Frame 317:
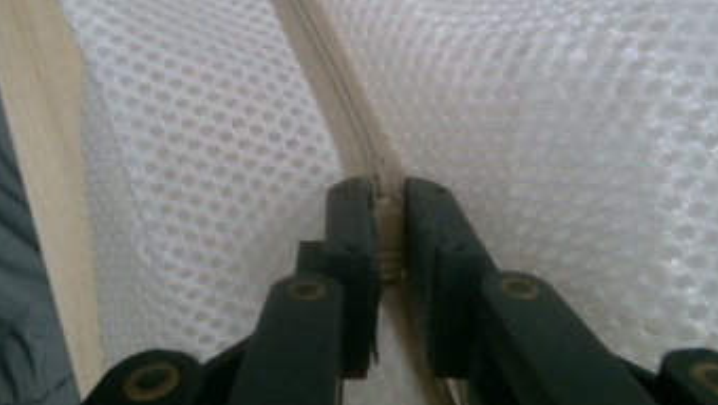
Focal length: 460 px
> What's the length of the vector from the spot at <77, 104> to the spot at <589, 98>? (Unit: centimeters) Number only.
13.9
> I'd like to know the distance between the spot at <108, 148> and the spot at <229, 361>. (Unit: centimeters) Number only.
5.3
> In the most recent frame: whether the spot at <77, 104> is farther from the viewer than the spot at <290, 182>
Yes
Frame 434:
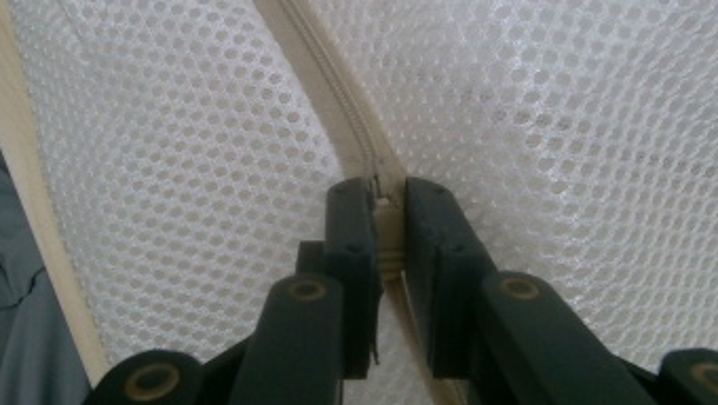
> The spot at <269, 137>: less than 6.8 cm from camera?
No
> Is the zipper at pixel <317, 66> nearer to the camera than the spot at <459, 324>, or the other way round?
spot at <459, 324>
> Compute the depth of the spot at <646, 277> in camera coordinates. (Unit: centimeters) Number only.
12.6
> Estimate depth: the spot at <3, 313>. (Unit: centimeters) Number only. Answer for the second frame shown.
19.9
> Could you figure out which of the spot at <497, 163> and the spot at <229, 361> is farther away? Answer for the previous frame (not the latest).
spot at <497, 163>
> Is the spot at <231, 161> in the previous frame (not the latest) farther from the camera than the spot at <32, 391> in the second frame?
No
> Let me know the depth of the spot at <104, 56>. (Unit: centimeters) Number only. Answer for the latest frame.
9.3
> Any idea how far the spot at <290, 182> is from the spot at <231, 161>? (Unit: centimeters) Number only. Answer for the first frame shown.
1.2
